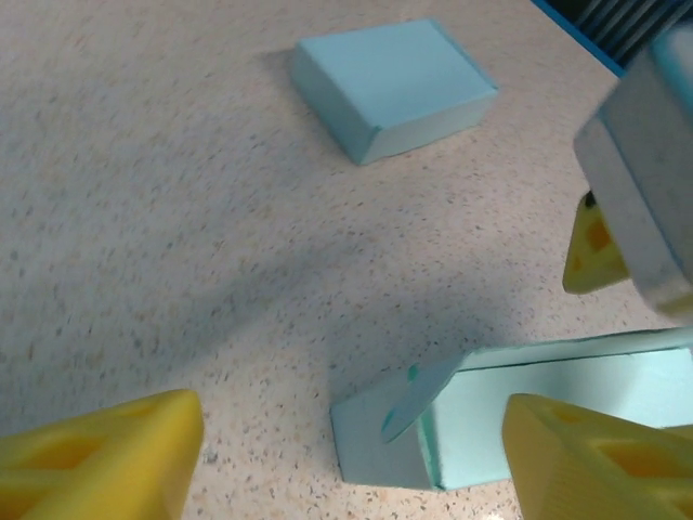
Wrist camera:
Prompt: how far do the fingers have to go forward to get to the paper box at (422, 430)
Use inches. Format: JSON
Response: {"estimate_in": 1.5}

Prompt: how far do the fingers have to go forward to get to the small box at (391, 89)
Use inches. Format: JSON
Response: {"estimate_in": 11.3}

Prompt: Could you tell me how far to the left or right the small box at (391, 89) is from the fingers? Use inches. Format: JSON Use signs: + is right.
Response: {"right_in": 1.1}

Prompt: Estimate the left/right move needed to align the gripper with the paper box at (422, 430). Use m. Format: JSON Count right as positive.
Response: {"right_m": 0.025}

